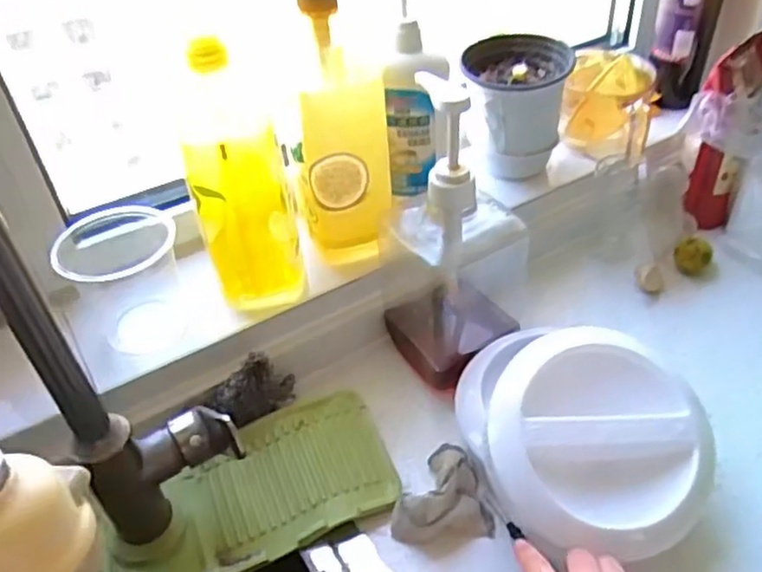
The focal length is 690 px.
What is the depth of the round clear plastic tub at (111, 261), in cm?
62.2
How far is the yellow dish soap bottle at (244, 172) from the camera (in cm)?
60.4
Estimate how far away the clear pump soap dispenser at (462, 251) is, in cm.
61.7
